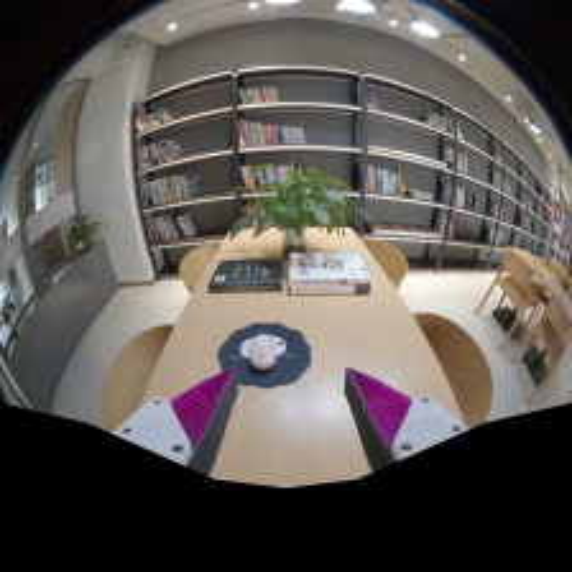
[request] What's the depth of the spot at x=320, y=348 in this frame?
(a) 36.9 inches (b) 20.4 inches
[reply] b
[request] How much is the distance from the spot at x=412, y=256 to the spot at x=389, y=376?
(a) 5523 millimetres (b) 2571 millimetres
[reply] b
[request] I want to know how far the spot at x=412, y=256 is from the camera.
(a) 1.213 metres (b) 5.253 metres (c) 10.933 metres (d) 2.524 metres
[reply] d
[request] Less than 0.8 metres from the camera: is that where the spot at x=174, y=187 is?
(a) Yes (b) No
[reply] b
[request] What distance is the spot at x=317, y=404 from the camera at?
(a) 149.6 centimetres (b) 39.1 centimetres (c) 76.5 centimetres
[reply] b
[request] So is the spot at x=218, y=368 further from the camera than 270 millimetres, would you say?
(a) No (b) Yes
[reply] b
